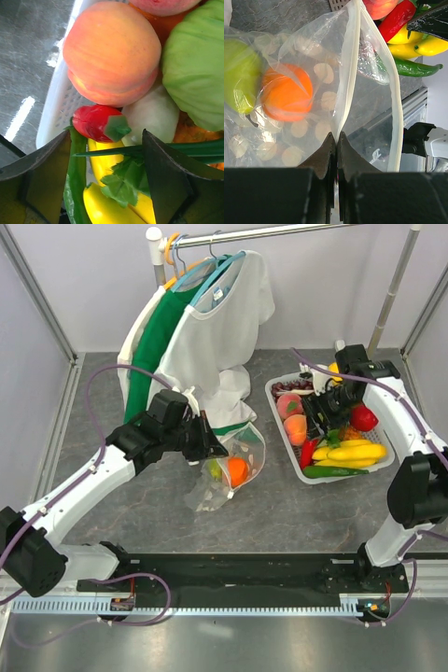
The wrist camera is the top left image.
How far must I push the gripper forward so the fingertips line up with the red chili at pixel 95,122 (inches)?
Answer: About 0.3in.
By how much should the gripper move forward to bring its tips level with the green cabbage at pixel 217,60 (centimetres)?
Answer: About 1.4cm.
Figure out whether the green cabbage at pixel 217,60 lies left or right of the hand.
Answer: Right.
